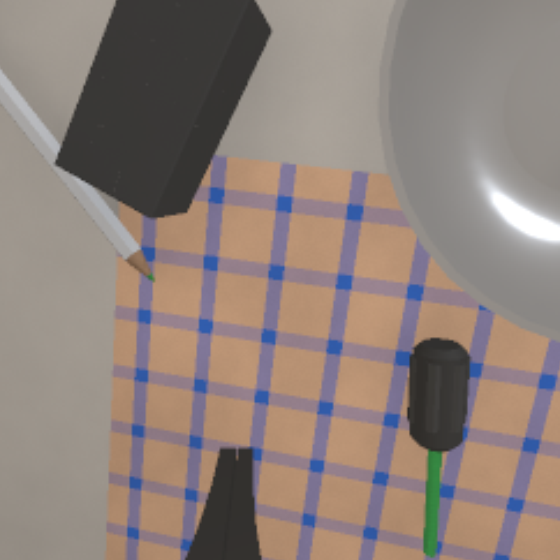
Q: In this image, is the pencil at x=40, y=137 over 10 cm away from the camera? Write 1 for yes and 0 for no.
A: 1
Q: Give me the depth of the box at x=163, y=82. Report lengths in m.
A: Close to 0.164 m.
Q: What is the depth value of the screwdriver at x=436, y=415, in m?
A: I'd say 0.190 m.
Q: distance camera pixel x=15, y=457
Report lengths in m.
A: Around 0.254 m.
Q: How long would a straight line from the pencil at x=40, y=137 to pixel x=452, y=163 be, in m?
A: Around 0.167 m.
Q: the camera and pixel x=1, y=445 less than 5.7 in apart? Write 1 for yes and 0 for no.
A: 0
